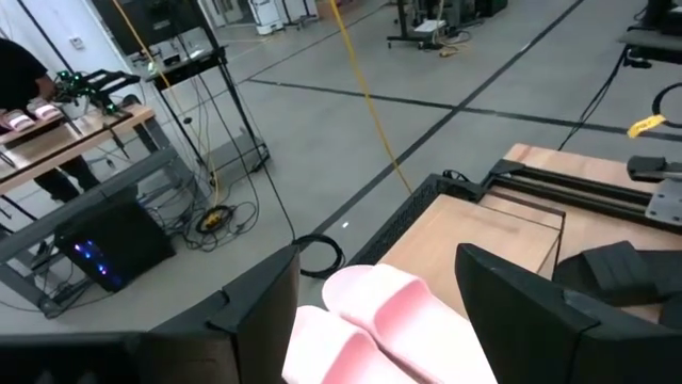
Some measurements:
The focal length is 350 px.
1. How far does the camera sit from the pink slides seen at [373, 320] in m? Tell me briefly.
Maybe 0.40 m.
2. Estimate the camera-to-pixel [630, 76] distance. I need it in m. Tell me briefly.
Looks like 2.49 m.
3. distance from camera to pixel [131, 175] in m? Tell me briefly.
The depth is 2.25 m.
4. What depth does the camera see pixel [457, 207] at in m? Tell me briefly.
About 0.58 m.
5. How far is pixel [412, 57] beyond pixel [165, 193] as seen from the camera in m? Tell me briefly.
1.27 m behind.
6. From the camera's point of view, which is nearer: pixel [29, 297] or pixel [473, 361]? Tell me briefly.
Pixel [473, 361], it seems.
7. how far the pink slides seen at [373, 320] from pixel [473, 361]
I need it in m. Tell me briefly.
Straight line: 0.11 m.
